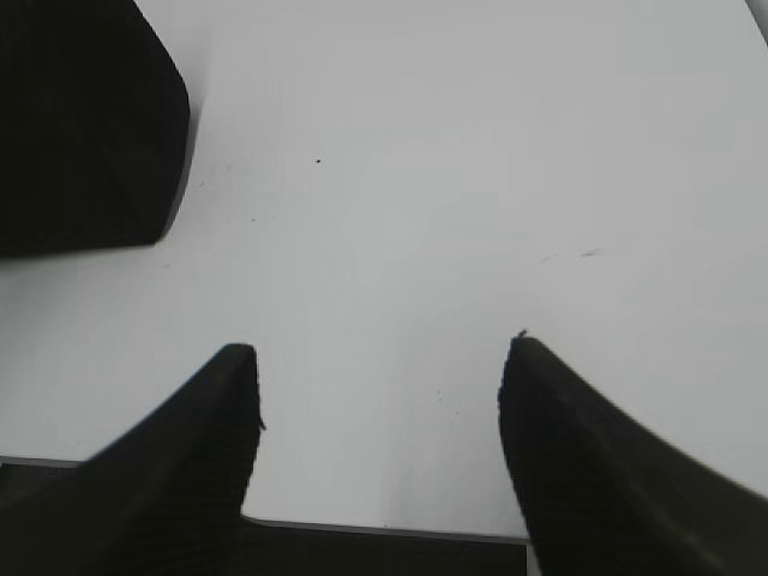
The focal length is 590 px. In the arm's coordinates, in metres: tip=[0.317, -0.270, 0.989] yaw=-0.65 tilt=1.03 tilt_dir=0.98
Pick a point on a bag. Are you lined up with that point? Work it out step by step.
Bag: pixel (84, 120)
Going straight down, the gripper lands at: (411, 558)
Gap right in the picture ≈ -0.180 m
Gap up in the picture ≈ 0.222 m
Picture right, in the arm's axes = (cos(yaw), sin(yaw)) = (cos(-0.65), sin(-0.65)) = (0.796, -0.605)
Picture up, in the arm's axes = (-sin(yaw), cos(yaw)) = (0.605, 0.796)
Move = gap right * picture right + gap up * picture up = -0.180 * (0.796, -0.605) + 0.222 * (0.605, 0.796) = (-0.009, 0.286) m
Target = tip + move = (0.317, -0.270) + (-0.009, 0.286) = (0.308, 0.016) m
Distance to move = sqrt((-0.009)^2 + 0.286^2) = 0.286 m
Lined up (within 0.02 m)? 0.286 >= 0.02, so no
